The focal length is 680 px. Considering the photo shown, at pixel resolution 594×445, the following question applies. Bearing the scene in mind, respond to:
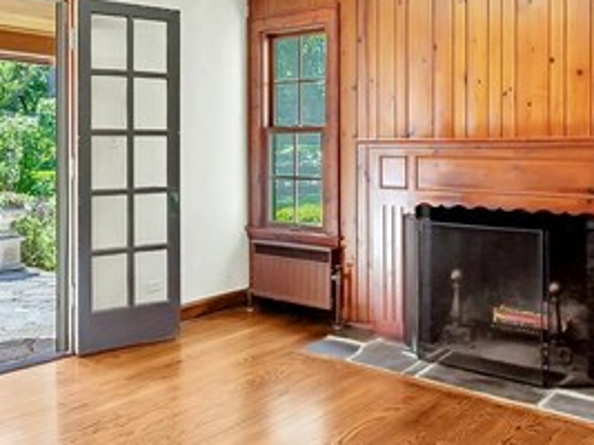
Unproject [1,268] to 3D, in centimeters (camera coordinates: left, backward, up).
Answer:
(339, -770, -51)

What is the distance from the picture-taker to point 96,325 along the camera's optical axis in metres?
4.30

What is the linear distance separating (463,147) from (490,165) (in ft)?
0.64

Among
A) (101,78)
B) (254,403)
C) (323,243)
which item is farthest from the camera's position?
(323,243)

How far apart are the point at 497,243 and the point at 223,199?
2182mm

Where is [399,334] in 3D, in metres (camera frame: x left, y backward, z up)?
(-0.68, -4.70, -0.75)

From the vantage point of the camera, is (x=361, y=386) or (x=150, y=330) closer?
(x=361, y=386)

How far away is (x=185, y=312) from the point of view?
5.09 meters

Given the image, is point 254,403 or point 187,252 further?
point 187,252

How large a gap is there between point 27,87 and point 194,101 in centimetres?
496

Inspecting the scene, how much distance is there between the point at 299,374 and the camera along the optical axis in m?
3.99

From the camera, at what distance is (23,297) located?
249 inches

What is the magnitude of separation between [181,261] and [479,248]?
2.12 meters

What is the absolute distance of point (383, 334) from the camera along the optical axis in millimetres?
4779

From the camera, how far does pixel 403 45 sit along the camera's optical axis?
4.53 meters

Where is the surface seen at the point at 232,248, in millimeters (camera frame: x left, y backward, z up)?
(521, -5412, -191)

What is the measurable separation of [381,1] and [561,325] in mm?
2398

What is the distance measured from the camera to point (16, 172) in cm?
857

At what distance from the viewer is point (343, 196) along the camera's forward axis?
195 inches

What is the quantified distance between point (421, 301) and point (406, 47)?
1683mm

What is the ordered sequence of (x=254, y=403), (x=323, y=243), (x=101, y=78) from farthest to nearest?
(x=323, y=243) → (x=101, y=78) → (x=254, y=403)

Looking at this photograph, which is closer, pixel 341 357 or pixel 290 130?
pixel 341 357

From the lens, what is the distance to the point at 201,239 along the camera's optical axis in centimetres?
515
